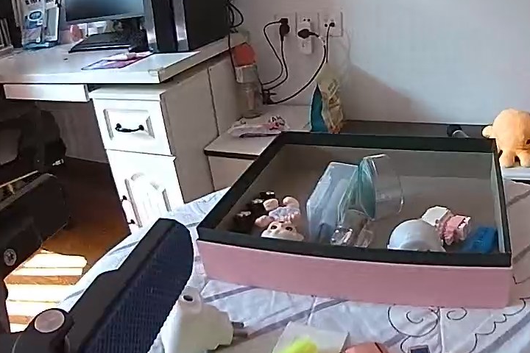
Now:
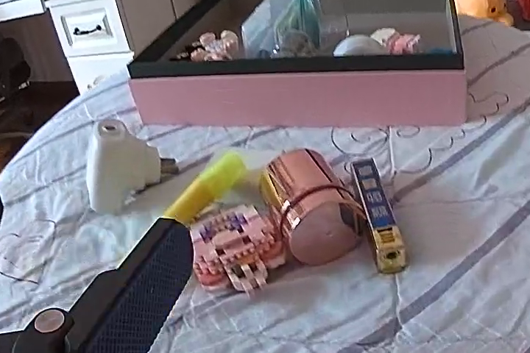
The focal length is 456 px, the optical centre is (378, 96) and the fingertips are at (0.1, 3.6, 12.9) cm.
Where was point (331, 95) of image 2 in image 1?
[389, 280]
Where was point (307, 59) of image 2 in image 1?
[369, 249]
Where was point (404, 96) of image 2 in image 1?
[455, 285]
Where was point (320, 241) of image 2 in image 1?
out of view
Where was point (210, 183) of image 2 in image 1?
out of view
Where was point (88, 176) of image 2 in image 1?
[167, 338]
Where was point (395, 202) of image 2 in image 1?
out of view
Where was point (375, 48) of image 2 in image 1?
[429, 235]
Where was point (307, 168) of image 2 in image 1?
out of view
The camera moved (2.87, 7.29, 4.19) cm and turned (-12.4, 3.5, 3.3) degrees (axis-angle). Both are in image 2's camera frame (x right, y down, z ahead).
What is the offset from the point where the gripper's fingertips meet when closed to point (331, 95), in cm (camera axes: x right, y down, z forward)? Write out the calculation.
In image 1: (389, 280)
Lens distortion: too large to triangulate
Depth by eye ≈ 33.6 cm
Right of the camera = (x - centre x) × depth / focal length = (331 - 378) × 33.6 / 456 = -3.5 cm
Down from the camera = (y - centre y) × depth / focal length = (95 - 96) × 33.6 / 456 = -0.1 cm
From the fingertips = (right, down, depth) - fingertips = (-3.5, -0.1, 33.6) - (0.1, 3.6, 12.9) = (-3.6, -3.7, 20.7) cm
Between the fingers? no
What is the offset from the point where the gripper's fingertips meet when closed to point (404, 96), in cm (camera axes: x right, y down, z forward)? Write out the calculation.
In image 1: (455, 285)
Lens distortion: too large to triangulate
Depth by eye ≈ 33.0 cm
Right of the camera = (x - centre x) × depth / focal length = (404 - 378) × 33.0 / 456 = 1.9 cm
Down from the camera = (y - centre y) × depth / focal length = (96 - 96) × 33.0 / 456 = 0.0 cm
From the fingertips = (right, down, depth) - fingertips = (1.9, 0.0, 33.0) - (0.1, 3.6, 12.9) = (1.8, -3.6, 20.1) cm
Between the fingers? no
